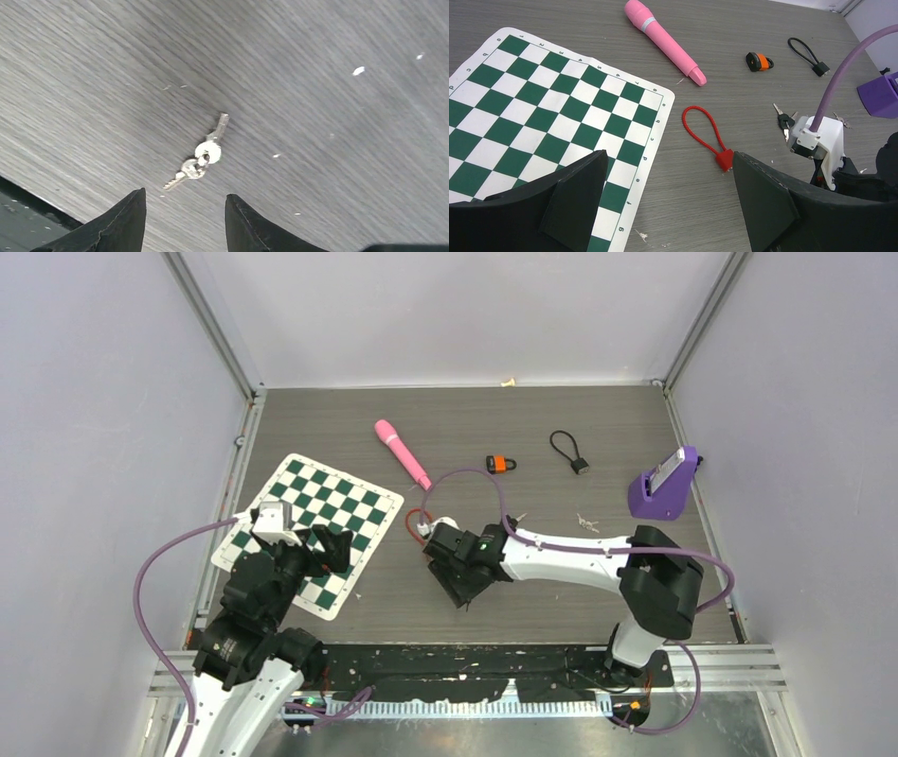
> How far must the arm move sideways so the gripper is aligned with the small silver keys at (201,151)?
right by 1.1 centimeters
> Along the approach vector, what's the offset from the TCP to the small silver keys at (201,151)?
3.9 centimeters
